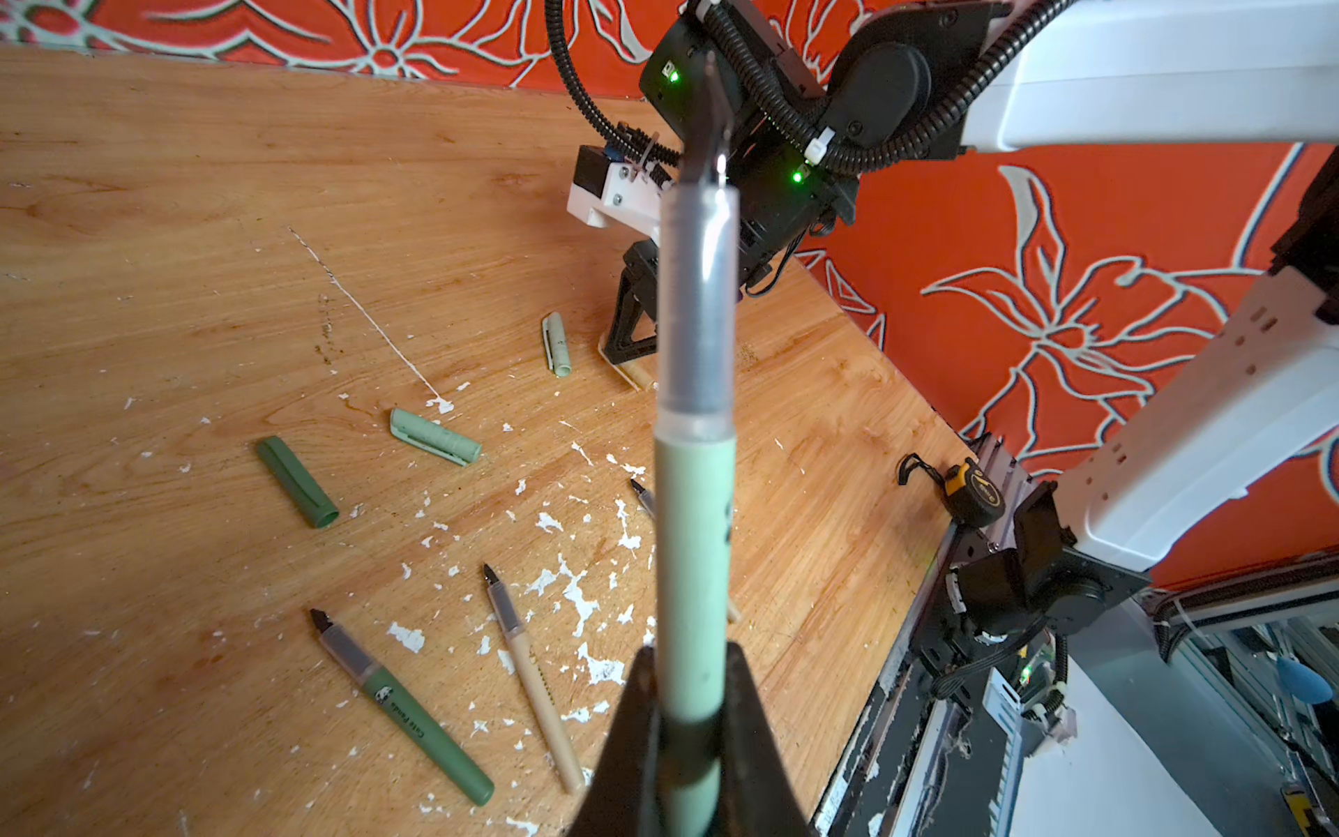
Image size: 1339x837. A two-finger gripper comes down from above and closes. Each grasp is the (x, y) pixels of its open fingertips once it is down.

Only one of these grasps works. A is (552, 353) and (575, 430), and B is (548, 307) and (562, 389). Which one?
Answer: B

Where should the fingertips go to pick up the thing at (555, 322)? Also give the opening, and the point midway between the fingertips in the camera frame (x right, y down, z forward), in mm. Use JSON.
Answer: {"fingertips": [[545, 312], [566, 383]], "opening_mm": 71, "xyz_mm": [-107, -45, 400]}

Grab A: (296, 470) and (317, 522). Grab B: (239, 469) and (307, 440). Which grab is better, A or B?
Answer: B

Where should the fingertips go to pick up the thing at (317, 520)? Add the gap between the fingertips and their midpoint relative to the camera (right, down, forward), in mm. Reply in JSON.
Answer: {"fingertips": [[260, 502], [331, 465]], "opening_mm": 35, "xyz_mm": [-215, 42, 263]}

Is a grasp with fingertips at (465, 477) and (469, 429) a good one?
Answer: Yes

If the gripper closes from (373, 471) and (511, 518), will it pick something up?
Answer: No

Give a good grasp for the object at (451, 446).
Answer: [[380, 417], [485, 467]]

